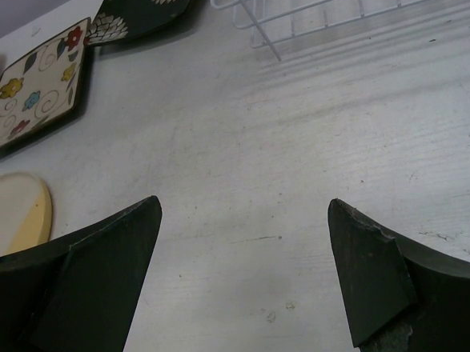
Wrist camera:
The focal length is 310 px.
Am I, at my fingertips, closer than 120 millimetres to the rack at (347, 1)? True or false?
false
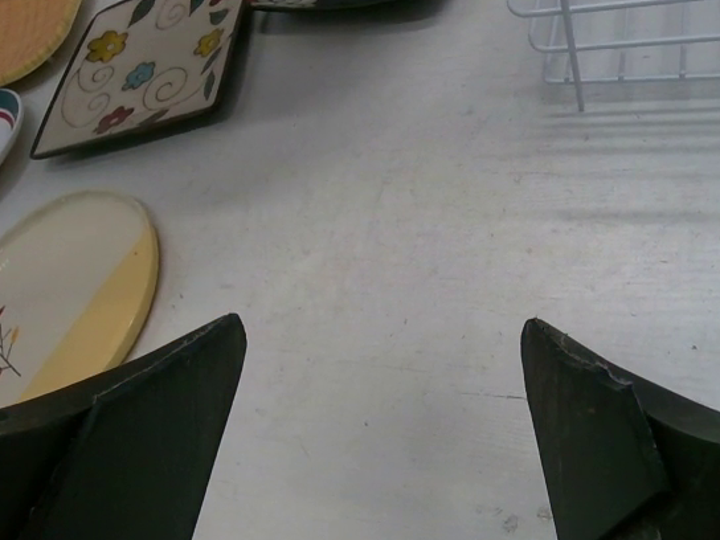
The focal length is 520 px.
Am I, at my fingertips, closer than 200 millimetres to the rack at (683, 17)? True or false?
false
